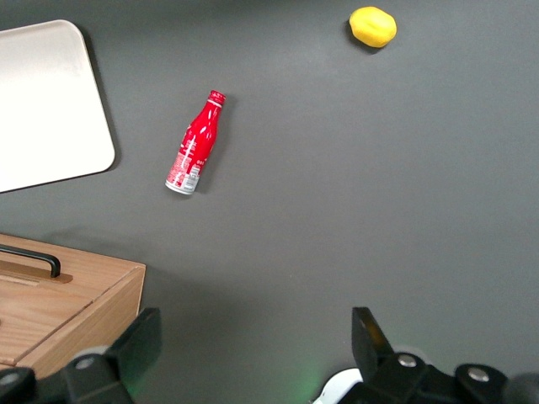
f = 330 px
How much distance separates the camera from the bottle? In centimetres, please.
Approx. 55.1 cm
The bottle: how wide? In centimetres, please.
Approx. 4.9 cm
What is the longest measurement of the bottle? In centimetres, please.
Approx. 18.4 cm
